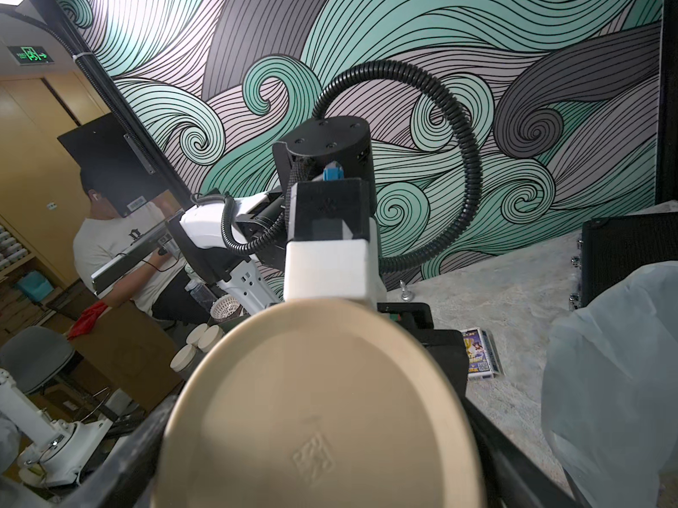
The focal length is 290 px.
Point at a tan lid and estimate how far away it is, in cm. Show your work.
Pixel: (319, 416)
Edge pixels: (177, 403), (460, 403)
Span in pixels = 460 − 177 = 283 px
Actual span ≈ 7.5 cm
Distance from the camera = focal length × actual span ÷ span in pixels = 290 × 7.5 ÷ 283 = 7.7 cm
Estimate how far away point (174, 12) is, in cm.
58.0
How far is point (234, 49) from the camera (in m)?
0.600
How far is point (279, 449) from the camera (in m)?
0.075
